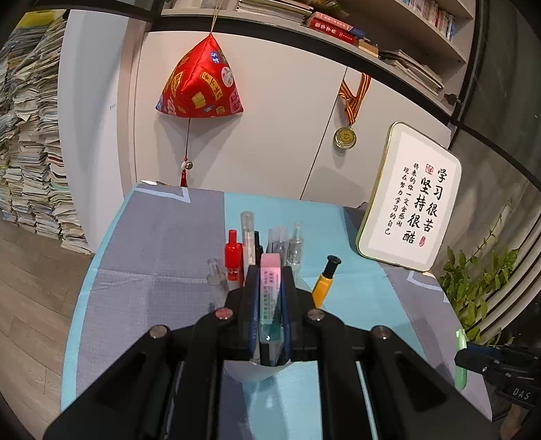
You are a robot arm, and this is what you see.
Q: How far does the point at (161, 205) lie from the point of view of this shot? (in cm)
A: The range from the camera to the point at (161, 205) is 31.4 cm.
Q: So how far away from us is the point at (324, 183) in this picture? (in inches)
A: The point at (324, 183) has a depth from the camera of 25.7 in.
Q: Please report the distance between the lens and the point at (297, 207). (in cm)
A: The z-distance from the camera to the point at (297, 207) is 40.4 cm.
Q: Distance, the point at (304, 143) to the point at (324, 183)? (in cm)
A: The distance of the point at (304, 143) from the point at (324, 183) is about 15.6 cm.
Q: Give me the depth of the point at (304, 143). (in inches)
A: Seen from the camera, the point at (304, 143) lies at a depth of 22.0 in.
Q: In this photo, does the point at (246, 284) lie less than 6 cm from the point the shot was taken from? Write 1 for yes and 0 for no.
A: 0
